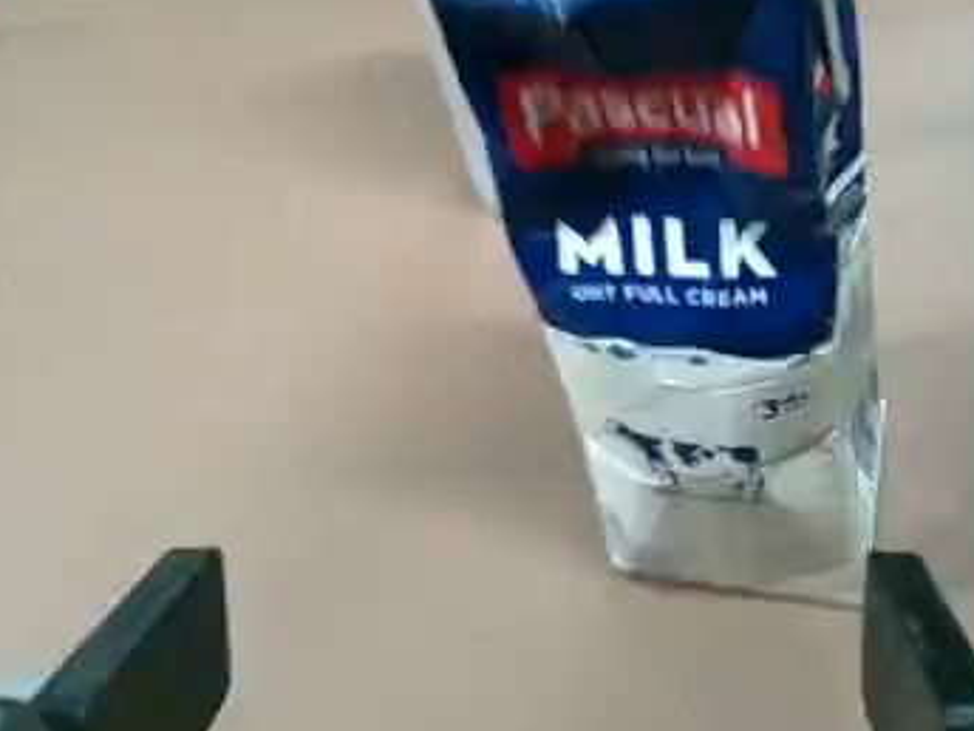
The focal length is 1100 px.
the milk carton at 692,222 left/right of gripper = right
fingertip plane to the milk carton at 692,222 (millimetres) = 72
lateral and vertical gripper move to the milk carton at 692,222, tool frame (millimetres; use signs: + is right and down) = (23, -40)
